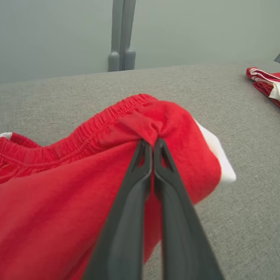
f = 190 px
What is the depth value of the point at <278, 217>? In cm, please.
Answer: 21 centimeters, roughly.
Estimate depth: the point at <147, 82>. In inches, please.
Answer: Roughly 11 inches.
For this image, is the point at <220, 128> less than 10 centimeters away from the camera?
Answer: No
